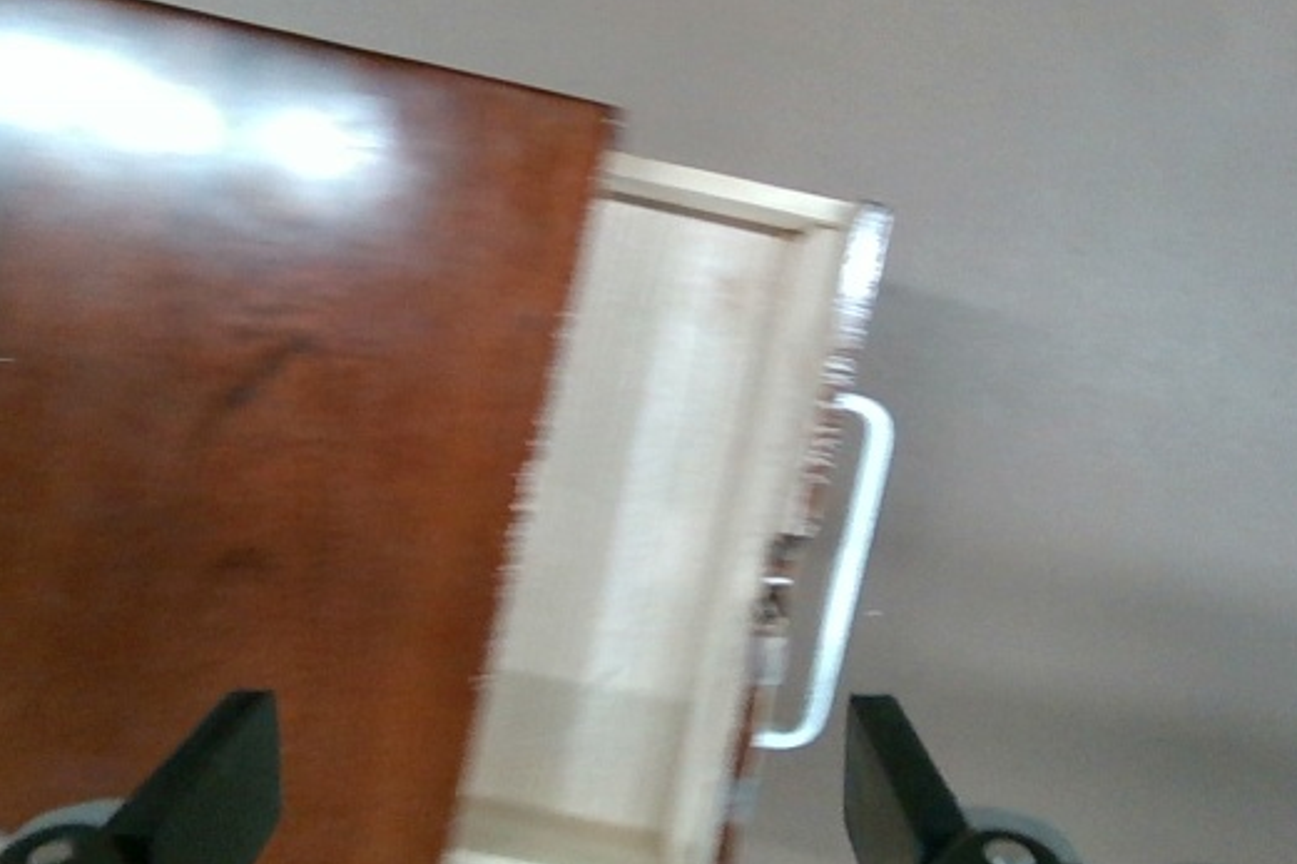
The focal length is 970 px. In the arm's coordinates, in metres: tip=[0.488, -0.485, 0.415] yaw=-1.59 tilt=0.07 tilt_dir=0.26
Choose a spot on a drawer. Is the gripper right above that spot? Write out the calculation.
Drawer: pixel (665, 516)
Going straight down, the gripper lands at: (614, 493)
Offset right in the image ≈ 0.024 m
Offset up in the image ≈ -0.012 m
Image right, in the arm's axes = (cos(yaw), sin(yaw)) = (cos(-1.59), sin(-1.59)) = (-0.019, -1.000)
Image up, in the arm's axes = (-sin(yaw), cos(yaw)) = (1.000, -0.019)
Move = offset right × image right + offset up × image up = 0.024 × (-0.019, -1.000) + (-0.012) × (1.000, -0.019) = (-0.012, -0.024) m
Goal = tip + move = (0.488, -0.485) + (-0.012, -0.024) = (0.476, -0.509) m
Length of the move = √((-0.012)² + (-0.024)²) = 0.027 m
Lined up (within 0.02 m)? 0.027 ≥ 0.02, so no
